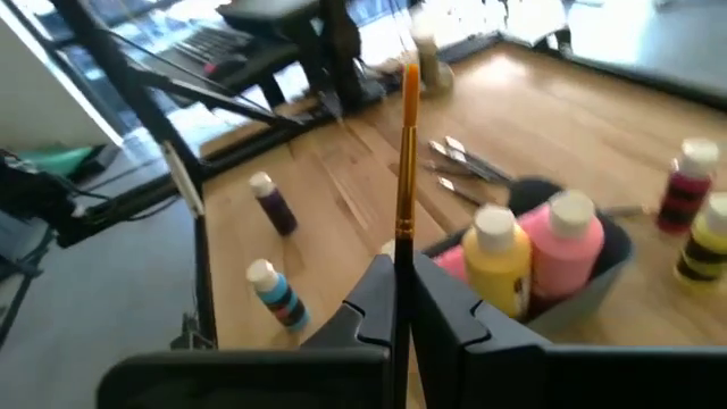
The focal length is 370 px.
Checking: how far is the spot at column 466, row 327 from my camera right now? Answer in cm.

6.4 cm.

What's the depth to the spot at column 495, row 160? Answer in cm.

55.3 cm.

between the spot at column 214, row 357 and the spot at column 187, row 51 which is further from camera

The spot at column 187, row 51.

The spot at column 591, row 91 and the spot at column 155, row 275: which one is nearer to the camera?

The spot at column 591, row 91.

